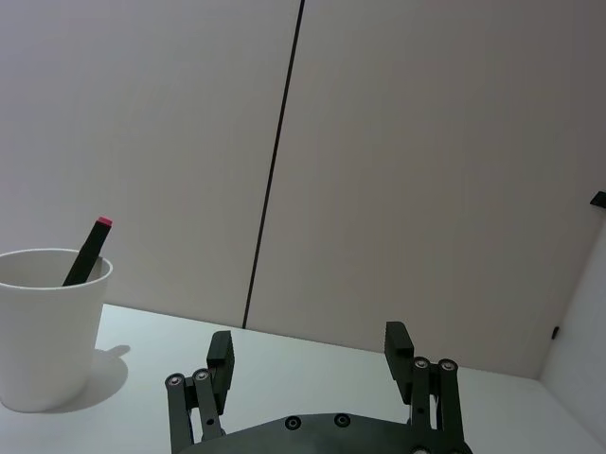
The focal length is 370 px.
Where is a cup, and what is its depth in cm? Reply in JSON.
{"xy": [49, 321], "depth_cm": 27.9}
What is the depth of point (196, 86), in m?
0.411
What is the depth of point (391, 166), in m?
0.436
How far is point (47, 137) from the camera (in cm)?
43.0
